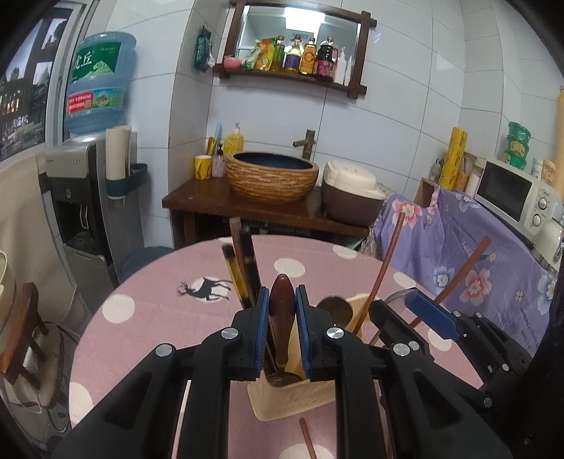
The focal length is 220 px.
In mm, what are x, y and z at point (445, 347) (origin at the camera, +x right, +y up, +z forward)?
(343, -232, 314)

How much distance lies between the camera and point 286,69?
30.94 inches

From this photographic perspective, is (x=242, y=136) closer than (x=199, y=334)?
No

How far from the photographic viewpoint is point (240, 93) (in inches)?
35.95

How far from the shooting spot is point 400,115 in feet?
3.049

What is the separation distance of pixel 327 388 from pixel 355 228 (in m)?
0.652

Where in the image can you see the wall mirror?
(300,39)

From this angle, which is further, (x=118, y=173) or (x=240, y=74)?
(x=240, y=74)

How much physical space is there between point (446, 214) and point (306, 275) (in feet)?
2.897

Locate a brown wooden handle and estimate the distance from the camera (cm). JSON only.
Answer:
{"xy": [282, 318], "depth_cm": 11.4}

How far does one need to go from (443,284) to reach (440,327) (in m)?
0.900

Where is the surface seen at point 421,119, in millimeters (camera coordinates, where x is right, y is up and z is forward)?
(801, 674, 924)

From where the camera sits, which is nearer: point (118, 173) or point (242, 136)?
point (118, 173)

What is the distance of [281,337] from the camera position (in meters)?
0.127

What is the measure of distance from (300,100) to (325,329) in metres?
1.119

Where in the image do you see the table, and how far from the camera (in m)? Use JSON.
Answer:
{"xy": [159, 300], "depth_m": 0.337}

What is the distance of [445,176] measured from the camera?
0.891 meters

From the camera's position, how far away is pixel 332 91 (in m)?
0.900

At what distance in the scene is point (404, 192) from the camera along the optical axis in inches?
45.61

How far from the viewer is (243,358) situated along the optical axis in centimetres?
6.7
